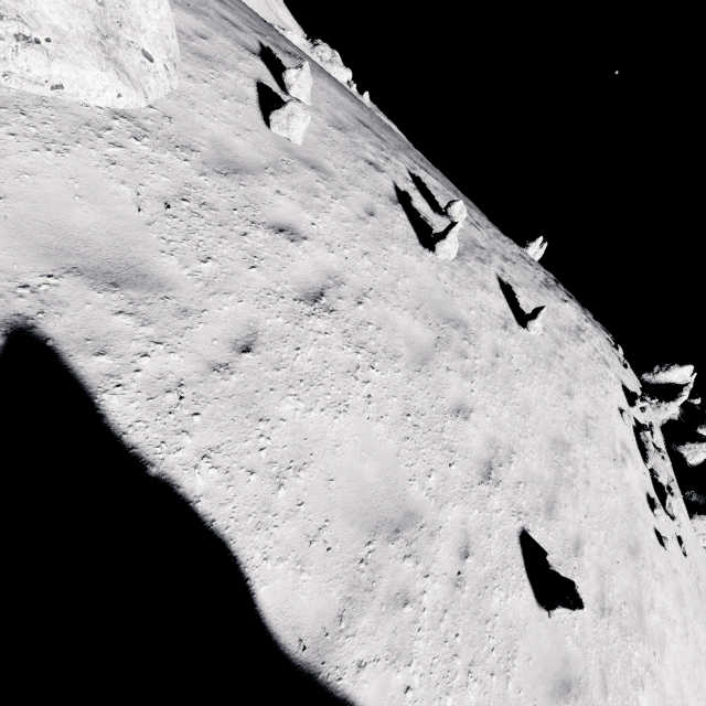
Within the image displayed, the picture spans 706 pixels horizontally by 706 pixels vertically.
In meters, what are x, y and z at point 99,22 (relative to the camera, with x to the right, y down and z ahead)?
(-3.01, -3.93, 4.20)

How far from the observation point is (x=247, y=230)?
4.77 meters

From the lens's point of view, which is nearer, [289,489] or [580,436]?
[289,489]

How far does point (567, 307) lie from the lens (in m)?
15.5

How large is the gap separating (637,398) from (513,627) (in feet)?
48.5

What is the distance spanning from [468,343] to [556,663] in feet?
17.6

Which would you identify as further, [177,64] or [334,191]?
[334,191]

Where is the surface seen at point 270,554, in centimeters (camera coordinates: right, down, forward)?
(-77, 190, 332)

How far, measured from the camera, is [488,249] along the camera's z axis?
1101cm

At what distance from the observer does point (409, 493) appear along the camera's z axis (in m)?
4.71

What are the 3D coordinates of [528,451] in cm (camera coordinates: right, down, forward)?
(357, 200, 716)

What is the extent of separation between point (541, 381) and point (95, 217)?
9.38 m

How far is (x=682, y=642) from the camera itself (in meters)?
9.52

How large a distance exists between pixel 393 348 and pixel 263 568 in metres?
3.52

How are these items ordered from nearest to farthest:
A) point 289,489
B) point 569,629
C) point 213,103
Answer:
point 289,489 → point 213,103 → point 569,629

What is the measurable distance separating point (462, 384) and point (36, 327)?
593 centimetres

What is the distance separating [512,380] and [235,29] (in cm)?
956

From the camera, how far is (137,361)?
10.6 ft

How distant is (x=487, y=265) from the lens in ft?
33.3

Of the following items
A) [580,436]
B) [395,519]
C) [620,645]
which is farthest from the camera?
[580,436]

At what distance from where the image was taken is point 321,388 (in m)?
4.43

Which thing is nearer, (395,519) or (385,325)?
(395,519)

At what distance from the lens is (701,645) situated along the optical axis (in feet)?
34.9
